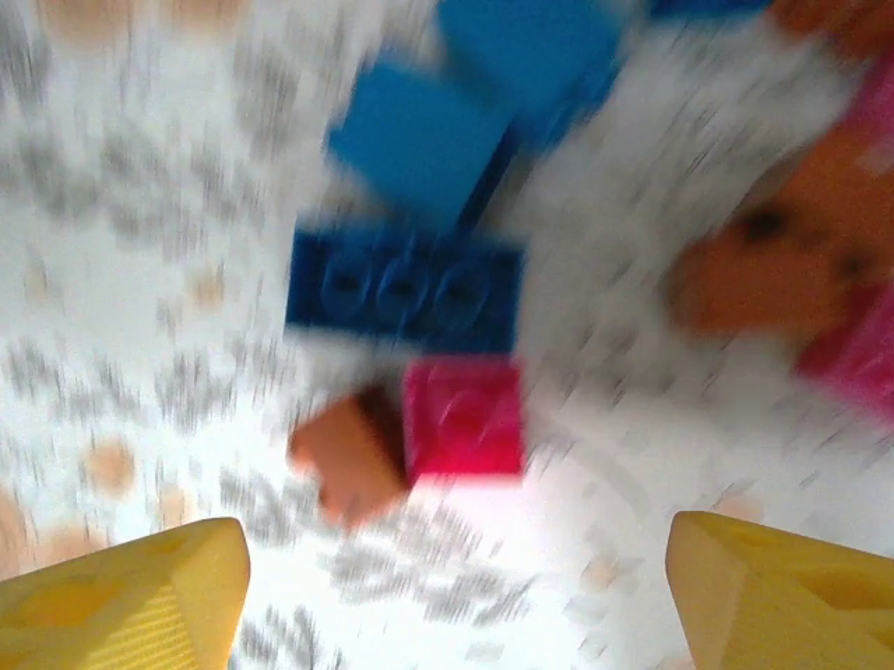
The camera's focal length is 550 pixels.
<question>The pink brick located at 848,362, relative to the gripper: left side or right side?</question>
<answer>right</answer>
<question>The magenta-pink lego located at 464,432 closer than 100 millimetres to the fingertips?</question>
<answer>yes</answer>
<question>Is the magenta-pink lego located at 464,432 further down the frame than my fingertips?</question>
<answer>no</answer>
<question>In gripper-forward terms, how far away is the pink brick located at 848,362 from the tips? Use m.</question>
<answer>0.050 metres</answer>
